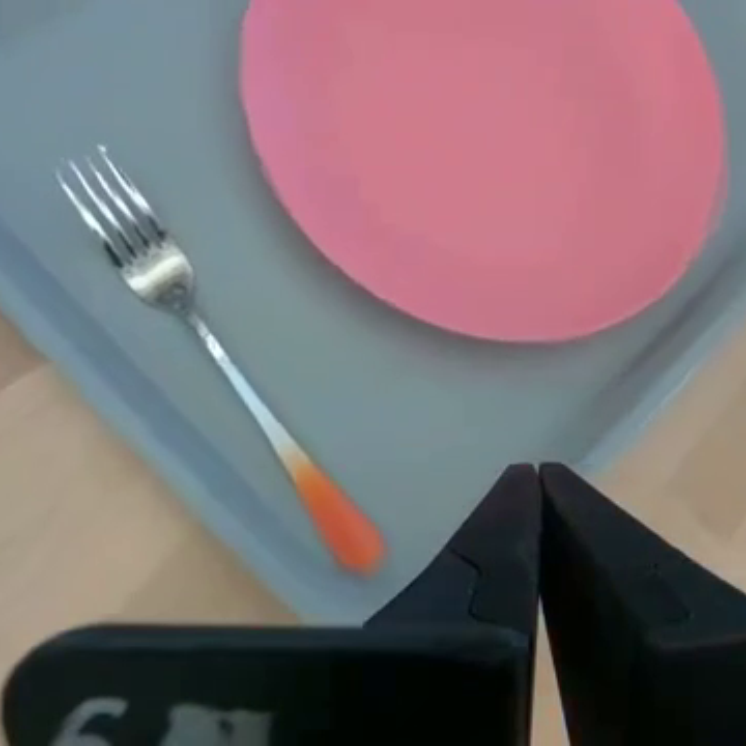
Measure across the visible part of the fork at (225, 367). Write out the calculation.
Actual size ≈ 21.5 cm
Edge pixels: (79, 162), (371, 573)
Apparent size = sqrt((371 - 79)^2 + (573 - 162)^2) = 504 px
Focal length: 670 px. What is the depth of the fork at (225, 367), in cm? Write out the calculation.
Distance = focal length * actual size / apparent size = 670 * 21.5 / 504 = 28.6 cm
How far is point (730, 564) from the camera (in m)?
0.35
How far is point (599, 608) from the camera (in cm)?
7.0
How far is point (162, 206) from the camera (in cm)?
29.1
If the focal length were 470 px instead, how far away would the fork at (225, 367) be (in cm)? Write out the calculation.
Distance = focal length * actual size / apparent size = 470 * 21.5 / 504 = 20.0 cm
